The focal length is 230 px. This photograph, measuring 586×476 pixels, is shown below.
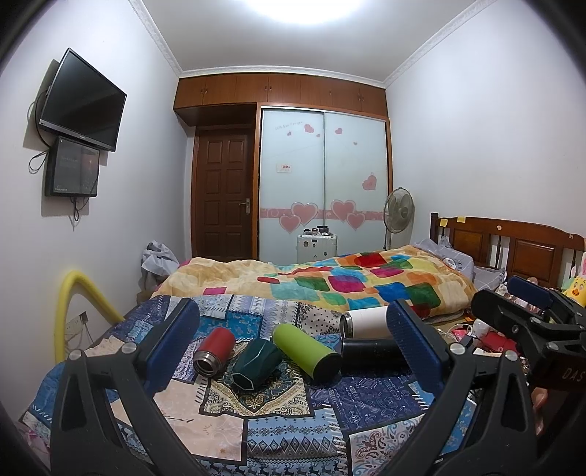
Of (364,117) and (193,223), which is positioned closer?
(364,117)

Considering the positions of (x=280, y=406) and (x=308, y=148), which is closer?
(x=280, y=406)

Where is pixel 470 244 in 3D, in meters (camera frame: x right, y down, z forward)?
(1.248, 0.060, 1.234)

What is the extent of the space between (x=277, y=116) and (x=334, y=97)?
2.395ft

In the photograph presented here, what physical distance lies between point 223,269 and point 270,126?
1836 millimetres

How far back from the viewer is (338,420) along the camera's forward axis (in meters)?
0.245

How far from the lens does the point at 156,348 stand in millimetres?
69

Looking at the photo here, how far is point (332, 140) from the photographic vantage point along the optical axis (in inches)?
91.43

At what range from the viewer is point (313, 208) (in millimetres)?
2385

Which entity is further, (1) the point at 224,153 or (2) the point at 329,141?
(1) the point at 224,153

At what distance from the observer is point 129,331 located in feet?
1.803

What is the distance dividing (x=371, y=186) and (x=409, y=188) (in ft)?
1.544

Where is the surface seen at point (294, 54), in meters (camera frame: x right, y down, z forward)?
(0.002, -1.947, 1.843)

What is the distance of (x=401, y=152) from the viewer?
217.0 centimetres

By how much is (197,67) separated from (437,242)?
313.4cm

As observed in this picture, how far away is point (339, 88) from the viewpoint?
7.327ft

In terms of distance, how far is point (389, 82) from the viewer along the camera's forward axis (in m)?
2.140

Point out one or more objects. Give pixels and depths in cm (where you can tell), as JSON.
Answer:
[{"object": "dark green faceted cup", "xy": [256, 363], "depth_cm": 33.1}, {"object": "rumpled multicoloured checked blanket", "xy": [348, 282], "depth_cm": 100.1}, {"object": "black cylindrical cup", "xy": [374, 353], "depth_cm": 35.7}, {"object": "black wall-mounted television", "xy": [82, 101]}, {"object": "blue patchwork bedspread", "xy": [278, 432]}, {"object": "red steel-rimmed flask cup", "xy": [214, 350], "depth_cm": 36.2}]
